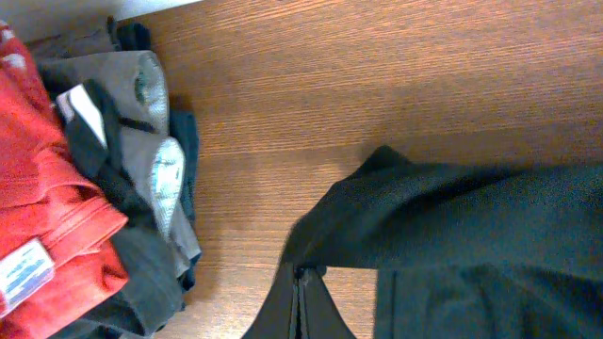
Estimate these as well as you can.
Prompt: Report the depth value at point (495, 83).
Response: About 22.9 cm.

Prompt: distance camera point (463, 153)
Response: About 23.4 cm.

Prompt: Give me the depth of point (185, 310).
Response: About 29.1 cm.

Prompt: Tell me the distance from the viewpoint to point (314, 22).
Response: About 26.0 cm.

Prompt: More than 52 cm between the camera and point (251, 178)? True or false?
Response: False.

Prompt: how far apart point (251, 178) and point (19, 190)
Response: About 16.1 cm.

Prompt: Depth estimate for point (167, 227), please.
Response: About 24.1 cm.

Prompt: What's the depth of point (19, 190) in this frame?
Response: About 20.4 cm.

